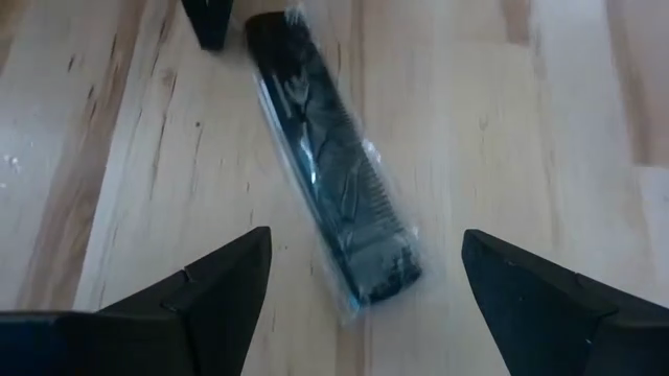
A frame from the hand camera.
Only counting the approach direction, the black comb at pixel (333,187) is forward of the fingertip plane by 0.02 metres.
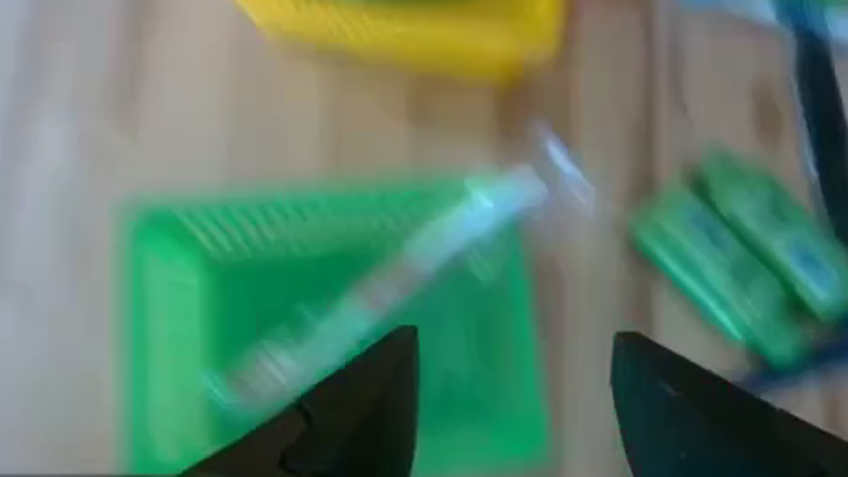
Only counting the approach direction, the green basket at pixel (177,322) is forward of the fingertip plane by 0.11 metres.
